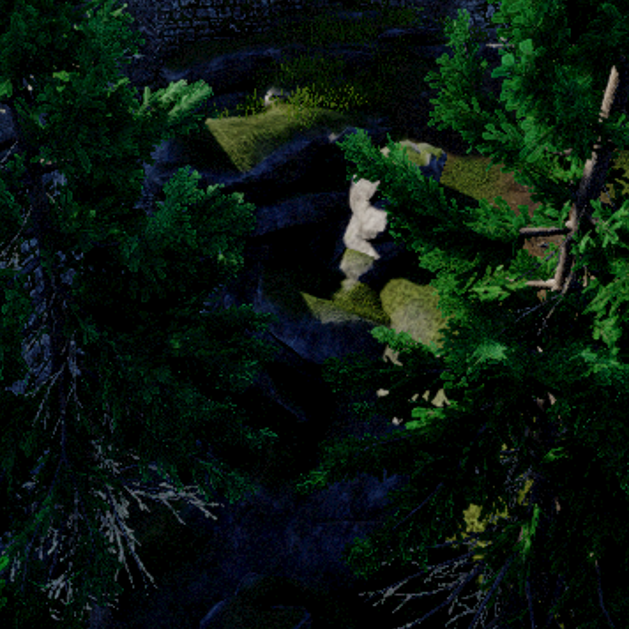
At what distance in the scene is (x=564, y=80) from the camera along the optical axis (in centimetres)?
339

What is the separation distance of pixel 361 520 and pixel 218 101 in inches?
590

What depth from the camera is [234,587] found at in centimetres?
1089

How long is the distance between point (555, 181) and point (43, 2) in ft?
17.1

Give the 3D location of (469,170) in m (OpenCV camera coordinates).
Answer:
(4.42, -4.15, 15.91)

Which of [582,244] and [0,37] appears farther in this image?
[0,37]

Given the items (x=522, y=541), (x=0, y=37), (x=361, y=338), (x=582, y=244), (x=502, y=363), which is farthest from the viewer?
(x=361, y=338)

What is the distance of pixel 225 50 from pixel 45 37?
637 inches

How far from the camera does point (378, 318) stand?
12763mm

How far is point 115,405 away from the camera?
6437 mm

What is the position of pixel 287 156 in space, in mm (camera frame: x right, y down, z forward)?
(-716, -4189, 14641)

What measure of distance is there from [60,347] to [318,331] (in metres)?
5.91

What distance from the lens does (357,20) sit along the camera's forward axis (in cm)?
2187

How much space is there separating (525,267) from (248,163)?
32.3 feet

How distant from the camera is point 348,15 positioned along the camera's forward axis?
21753mm

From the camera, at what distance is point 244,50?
19.9m

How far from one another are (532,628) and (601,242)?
3618mm

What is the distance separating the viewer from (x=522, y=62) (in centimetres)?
329

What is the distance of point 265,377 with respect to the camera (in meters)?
14.0

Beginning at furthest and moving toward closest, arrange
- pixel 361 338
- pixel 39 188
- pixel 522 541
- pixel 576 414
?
pixel 361 338 > pixel 39 188 > pixel 522 541 > pixel 576 414

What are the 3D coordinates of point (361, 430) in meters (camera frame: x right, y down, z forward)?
(0.98, 2.37, 11.93)

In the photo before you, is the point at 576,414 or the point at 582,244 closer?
the point at 576,414

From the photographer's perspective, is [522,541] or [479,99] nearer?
[479,99]
